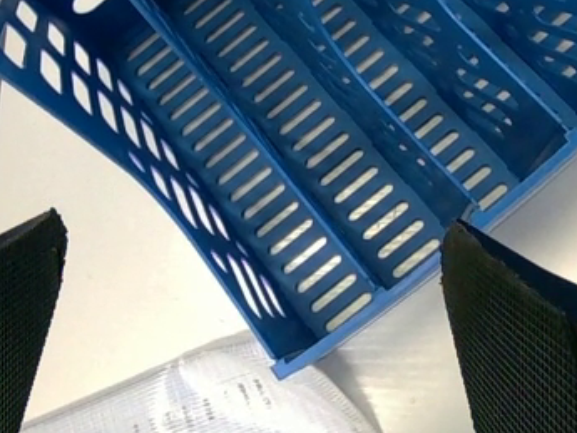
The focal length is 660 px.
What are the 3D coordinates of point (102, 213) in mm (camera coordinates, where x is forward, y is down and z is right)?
(442, -3, -126)

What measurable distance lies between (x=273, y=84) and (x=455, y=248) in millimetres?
307

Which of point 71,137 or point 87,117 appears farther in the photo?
point 71,137

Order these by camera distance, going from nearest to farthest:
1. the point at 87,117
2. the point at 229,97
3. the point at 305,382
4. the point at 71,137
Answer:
the point at 87,117, the point at 305,382, the point at 229,97, the point at 71,137

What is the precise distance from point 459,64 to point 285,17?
99 millimetres

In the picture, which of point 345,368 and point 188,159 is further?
point 188,159

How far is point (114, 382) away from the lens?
1.386ft

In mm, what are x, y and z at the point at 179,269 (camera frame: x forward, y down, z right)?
(425, 34, -70)

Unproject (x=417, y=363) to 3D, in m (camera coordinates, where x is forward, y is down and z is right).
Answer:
(0.389, 0.084, 0.074)

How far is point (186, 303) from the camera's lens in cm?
42.1

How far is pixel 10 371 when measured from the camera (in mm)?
122

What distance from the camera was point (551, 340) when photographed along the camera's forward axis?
0.091 m

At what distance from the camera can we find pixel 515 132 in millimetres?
327

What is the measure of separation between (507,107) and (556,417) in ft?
0.796

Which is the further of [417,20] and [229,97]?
[229,97]

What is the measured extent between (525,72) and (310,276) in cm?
18.0

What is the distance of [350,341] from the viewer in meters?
0.398

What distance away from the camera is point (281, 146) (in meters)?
0.418

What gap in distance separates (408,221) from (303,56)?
0.119 metres

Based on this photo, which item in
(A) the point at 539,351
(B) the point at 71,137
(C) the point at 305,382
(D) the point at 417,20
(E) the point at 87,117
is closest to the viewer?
(A) the point at 539,351

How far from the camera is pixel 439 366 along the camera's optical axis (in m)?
0.387

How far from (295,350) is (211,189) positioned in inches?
5.72

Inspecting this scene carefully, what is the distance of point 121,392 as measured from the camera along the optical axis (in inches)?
16.45
